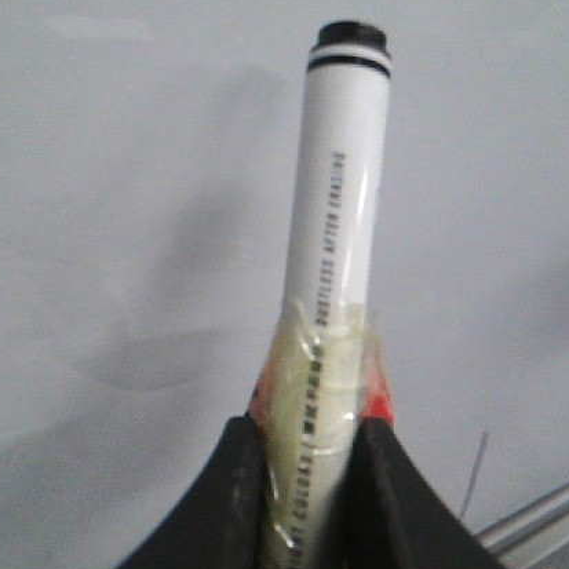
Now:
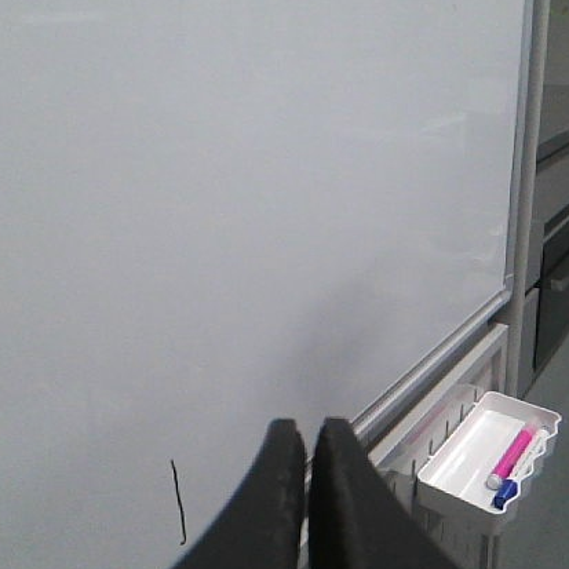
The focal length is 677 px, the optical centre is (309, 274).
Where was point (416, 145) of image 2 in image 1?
out of view
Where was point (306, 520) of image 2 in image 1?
on the gripper
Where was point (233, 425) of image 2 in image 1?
[559, 411]
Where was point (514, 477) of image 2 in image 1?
out of view
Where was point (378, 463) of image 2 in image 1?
out of view
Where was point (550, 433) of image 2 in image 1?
out of view
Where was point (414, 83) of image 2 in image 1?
out of view
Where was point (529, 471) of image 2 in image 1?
out of view
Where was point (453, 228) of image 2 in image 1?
out of view
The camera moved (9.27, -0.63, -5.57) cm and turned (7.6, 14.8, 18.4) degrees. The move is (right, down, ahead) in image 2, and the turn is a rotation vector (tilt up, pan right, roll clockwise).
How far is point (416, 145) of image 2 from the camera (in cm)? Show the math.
Same point in image 1: out of view, so can't triangulate
Estimated depth ≈ 50.5 cm
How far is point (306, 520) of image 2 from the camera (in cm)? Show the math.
Same point in image 1: it moves with the camera, so can't triangulate
Estimated depth ≈ 9.9 cm
